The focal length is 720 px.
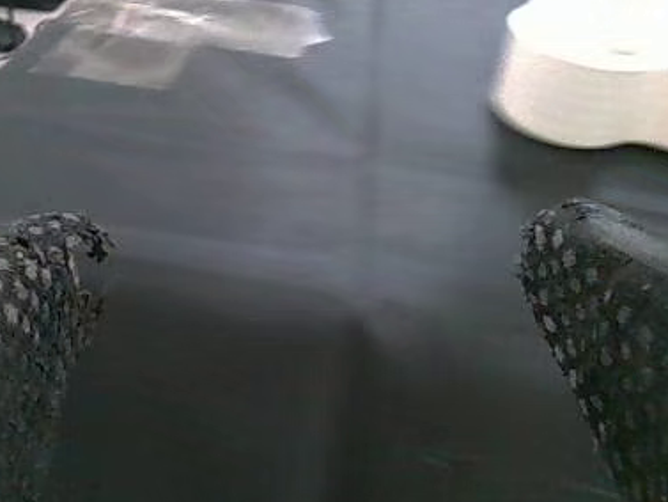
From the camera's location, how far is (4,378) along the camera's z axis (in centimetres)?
6.6

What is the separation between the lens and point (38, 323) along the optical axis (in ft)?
0.25

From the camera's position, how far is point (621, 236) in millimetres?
86

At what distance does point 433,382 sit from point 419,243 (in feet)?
0.15

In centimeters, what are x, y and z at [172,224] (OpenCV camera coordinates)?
(-4.8, -0.8, 20.7)

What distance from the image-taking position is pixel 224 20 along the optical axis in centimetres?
31.9

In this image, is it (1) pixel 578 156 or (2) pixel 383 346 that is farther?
(1) pixel 578 156

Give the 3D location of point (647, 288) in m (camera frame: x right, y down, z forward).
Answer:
(0.032, 0.004, 0.078)

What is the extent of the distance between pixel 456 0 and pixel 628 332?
31.8 cm

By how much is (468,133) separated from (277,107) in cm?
7.1

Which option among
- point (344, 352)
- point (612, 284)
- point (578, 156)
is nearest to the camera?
point (612, 284)

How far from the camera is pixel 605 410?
0.08 m

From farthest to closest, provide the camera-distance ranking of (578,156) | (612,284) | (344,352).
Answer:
1. (578,156)
2. (344,352)
3. (612,284)

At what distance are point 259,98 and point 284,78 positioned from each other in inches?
0.74

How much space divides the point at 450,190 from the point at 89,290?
0.17 meters

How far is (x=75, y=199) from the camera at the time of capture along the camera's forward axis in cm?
21.1

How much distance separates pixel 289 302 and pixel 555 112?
0.411ft

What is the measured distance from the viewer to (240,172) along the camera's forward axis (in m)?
0.23

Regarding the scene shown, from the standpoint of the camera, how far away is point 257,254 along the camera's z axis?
0.20m

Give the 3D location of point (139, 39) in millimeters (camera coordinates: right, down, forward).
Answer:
(-84, -91, 296)

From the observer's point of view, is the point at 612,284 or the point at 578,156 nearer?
the point at 612,284

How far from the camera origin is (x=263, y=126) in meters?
0.25

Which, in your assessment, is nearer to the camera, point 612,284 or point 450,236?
point 612,284
